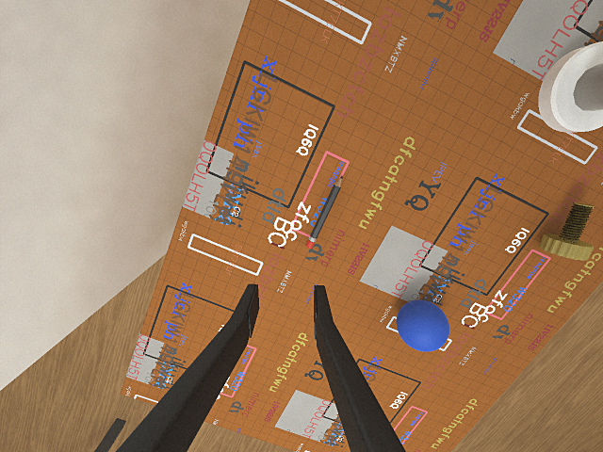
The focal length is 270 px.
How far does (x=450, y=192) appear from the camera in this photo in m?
0.352

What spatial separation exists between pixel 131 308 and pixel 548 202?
4.583 feet

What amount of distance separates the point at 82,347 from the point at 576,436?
2457 millimetres

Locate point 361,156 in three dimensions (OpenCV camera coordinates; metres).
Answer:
(0.074, -0.086, 0.340)

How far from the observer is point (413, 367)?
438 millimetres

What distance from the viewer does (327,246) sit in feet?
1.234

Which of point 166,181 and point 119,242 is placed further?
point 166,181

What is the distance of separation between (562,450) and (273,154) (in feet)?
7.114

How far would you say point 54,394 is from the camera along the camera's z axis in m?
1.332

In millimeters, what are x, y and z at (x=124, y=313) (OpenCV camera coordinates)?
(-769, 379, 1190)

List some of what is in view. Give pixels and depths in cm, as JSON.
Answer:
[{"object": "bolt", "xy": [570, 235], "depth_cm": 33.8}, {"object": "pencil", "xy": [324, 213], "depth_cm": 35.2}, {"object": "ball", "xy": [422, 326], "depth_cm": 34.4}]

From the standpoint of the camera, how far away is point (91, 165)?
39.2 centimetres

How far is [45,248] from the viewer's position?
1.225 feet

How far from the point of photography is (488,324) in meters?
0.412

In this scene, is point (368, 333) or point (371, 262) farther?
point (368, 333)

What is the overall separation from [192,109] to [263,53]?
39.6cm

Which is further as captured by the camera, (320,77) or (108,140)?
(108,140)

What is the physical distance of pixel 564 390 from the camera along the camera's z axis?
130.1 cm
